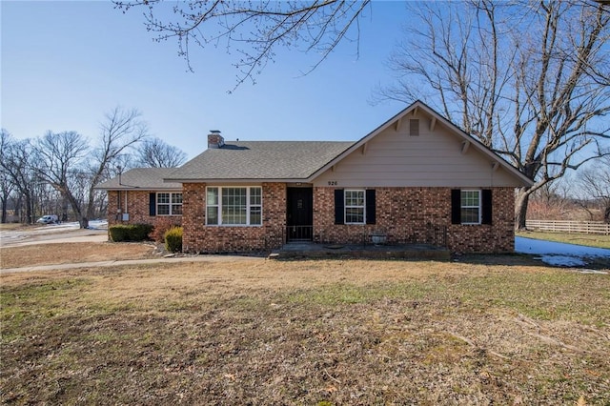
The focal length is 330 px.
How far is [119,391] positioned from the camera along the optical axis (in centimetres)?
325

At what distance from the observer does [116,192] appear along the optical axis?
21.5 meters

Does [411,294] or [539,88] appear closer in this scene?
[411,294]

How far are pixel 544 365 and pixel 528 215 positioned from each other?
144 feet

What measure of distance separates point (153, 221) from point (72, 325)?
17.1 meters

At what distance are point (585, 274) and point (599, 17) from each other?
6.78 metres

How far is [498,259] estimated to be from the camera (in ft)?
38.5

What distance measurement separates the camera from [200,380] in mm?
3410

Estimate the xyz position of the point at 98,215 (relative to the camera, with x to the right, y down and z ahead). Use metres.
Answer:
(-42.73, 2.66, 69.00)

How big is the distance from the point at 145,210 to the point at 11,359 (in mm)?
18571

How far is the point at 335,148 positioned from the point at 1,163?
5482 cm

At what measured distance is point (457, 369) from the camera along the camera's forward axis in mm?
3580

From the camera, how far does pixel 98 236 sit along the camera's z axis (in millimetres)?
24328

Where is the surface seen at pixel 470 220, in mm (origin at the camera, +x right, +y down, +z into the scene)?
(6556, 699, 13211)

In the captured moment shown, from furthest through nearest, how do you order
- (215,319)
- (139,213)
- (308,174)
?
(139,213), (308,174), (215,319)

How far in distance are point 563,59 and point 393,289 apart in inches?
330

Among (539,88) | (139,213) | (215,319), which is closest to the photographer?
(215,319)

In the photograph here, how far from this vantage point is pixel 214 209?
1366cm

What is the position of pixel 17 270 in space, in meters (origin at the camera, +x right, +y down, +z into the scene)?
(-9.18, 2.15, 10.65)

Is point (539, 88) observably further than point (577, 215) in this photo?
No

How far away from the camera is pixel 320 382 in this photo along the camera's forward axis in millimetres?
3350

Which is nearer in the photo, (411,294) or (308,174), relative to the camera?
(411,294)

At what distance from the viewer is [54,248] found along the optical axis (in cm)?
1708
